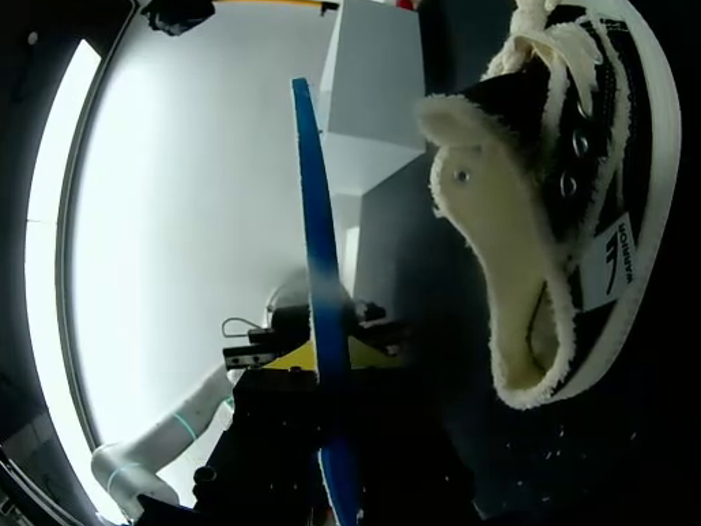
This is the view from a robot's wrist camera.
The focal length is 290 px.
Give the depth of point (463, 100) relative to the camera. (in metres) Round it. 0.08 metres.
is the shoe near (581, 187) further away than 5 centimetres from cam Yep.
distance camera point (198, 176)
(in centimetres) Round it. 133 centimetres.
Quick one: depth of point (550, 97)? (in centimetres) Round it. 7 centimetres.
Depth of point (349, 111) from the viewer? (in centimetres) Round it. 35 centimetres.
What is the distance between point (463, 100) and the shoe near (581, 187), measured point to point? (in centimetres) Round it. 5 centimetres.
